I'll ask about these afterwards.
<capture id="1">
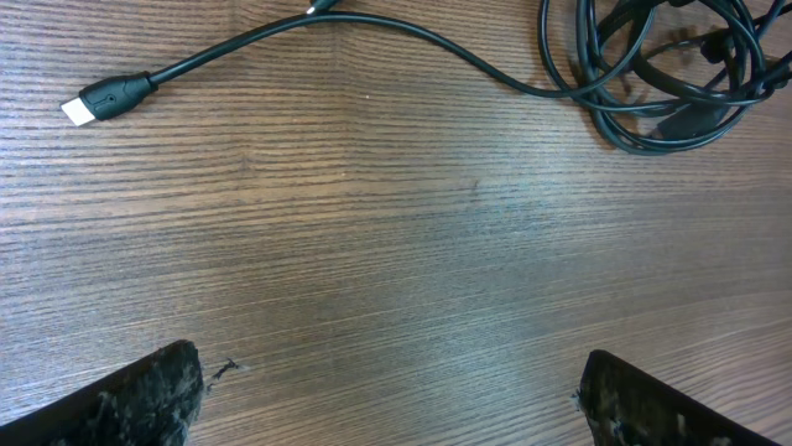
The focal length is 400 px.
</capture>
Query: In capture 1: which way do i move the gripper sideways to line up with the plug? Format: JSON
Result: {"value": "left"}
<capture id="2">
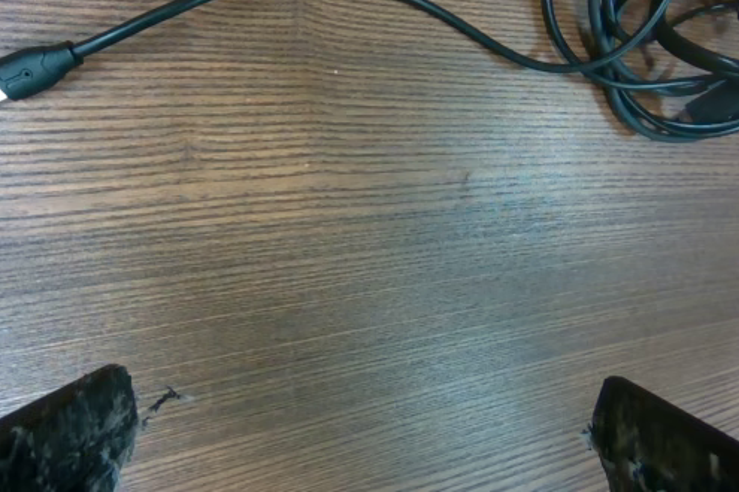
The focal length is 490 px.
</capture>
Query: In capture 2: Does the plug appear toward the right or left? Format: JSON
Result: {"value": "left"}
